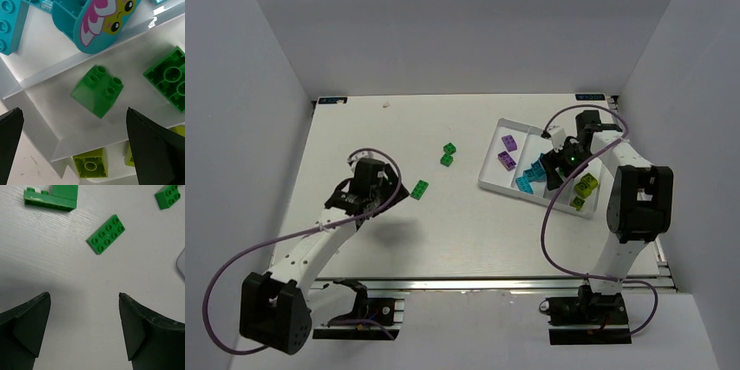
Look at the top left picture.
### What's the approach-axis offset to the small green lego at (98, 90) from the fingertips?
0.012 meters ahead.

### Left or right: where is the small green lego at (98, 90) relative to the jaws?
Should be right.

